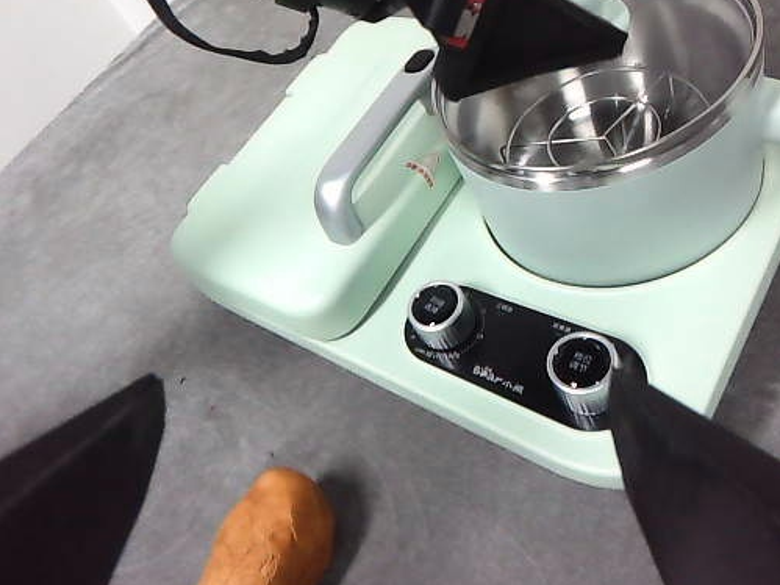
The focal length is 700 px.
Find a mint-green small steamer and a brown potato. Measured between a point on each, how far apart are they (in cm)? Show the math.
Mint-green small steamer: at (624, 205), depth: about 31.5 cm
Brown potato: at (268, 541), depth: about 36.1 cm
Gap in the image plane: about 23.8 cm
Depth gap = 36.1 - 31.5 = 4.6 cm
Total distance = sqrt(gap in the image plane^2 + depth gap^2) = sqrt(23.8^2 + 4.6^2) = 24.2 cm
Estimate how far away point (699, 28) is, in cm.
34.2
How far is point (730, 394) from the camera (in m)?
0.362
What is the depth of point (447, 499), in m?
0.388
